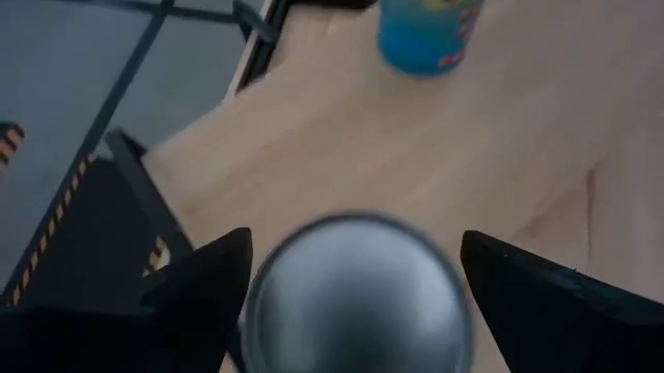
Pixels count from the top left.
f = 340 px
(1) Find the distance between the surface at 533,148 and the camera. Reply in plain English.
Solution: The camera sees the surface at 533,148 at a depth of 21.0 centimetres.
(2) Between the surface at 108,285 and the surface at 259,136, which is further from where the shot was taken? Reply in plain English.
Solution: Of the surface at 259,136 and the surface at 108,285, the one with the larger depth is the surface at 108,285.
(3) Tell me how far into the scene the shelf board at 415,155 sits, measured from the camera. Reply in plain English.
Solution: Relative to the camera, the shelf board at 415,155 sits at a depth of 21.4 centimetres.
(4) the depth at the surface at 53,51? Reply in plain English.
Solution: The surface at 53,51 is at a depth of 155.0 centimetres.
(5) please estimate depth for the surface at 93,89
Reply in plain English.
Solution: In this image, the depth of the surface at 93,89 is roughly 146.0 centimetres.
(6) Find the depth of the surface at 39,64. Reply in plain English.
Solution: The image puts the surface at 39,64 at a depth of 152.7 centimetres.
